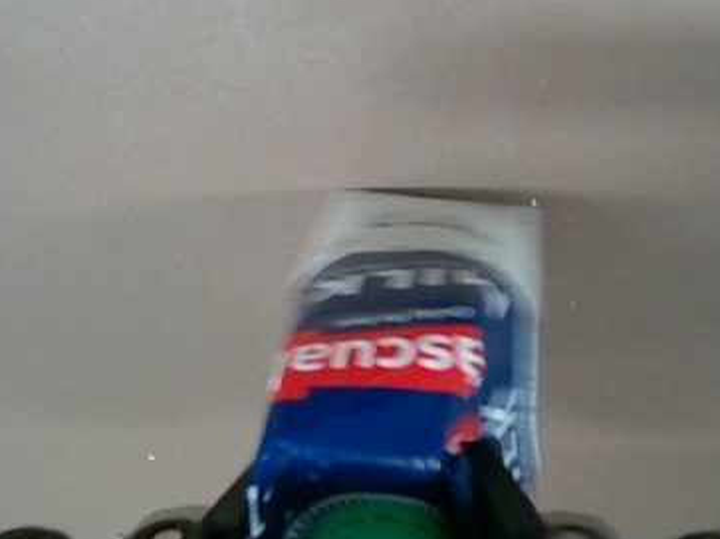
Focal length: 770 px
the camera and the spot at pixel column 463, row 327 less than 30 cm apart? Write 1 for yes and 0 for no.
1
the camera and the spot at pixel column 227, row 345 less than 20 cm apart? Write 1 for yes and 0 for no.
0
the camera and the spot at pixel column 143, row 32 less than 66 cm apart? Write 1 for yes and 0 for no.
1
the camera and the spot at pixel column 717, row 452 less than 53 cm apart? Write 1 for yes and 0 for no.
1
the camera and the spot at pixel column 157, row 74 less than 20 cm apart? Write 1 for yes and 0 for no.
0
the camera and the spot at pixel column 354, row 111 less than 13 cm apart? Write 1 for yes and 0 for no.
0
